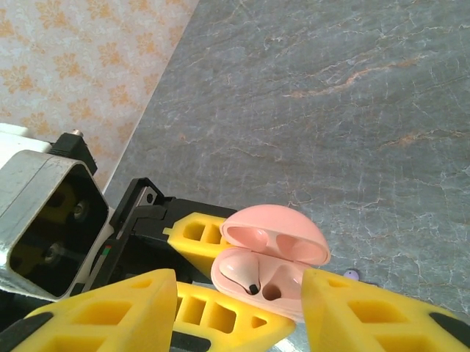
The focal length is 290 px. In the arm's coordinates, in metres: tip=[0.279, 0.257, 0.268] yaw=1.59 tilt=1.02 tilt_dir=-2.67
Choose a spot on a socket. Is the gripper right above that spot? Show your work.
Socket: pixel (272, 292)
Going straight down, the gripper lands at: (284, 285)
Offset right in the image: about -0.005 m
Offset up in the image: about -0.003 m
Image right, in the arm's axes = (cos(yaw), sin(yaw)) = (cos(1.59), sin(1.59)) = (-0.019, 1.000)
Image up, in the arm's axes = (-sin(yaw), cos(yaw)) = (-1.000, -0.019)
Move = offset right * image right + offset up * image up = -0.005 * (-0.019, 1.000) + (-0.003) * (-1.000, -0.019) = (0.003, -0.005) m
Goal = tip + move = (0.279, 0.257) + (0.003, -0.005) = (0.282, 0.252) m
Length of the move = sqrt(0.003^2 + (-0.005)^2) = 0.006 m
Lined up (within 0.02 m)? 0.006 < 0.02, so yes
